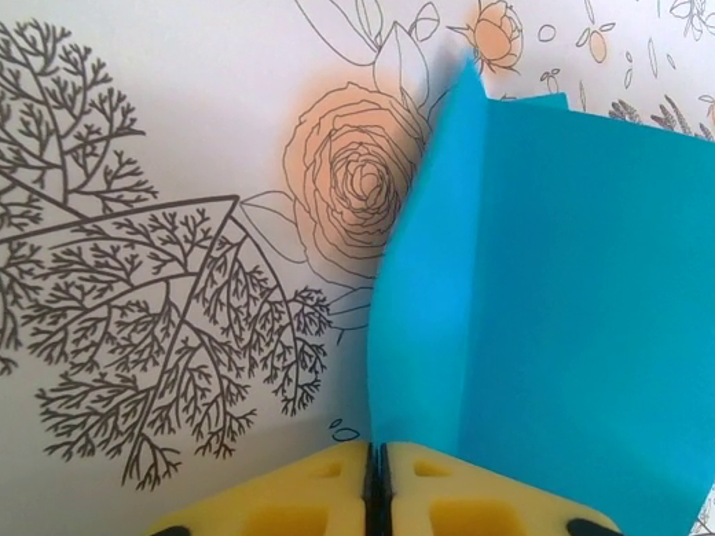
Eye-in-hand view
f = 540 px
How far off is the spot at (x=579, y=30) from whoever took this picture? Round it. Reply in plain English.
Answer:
Its depth is about 15 cm.
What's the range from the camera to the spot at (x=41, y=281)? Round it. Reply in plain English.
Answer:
About 8 cm.
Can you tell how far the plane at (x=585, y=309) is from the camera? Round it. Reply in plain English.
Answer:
It's 11 cm away.
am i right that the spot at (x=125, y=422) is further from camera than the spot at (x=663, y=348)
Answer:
no
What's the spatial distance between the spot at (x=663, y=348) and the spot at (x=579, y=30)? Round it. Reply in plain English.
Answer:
About 10 cm.
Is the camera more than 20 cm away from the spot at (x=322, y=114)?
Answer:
no
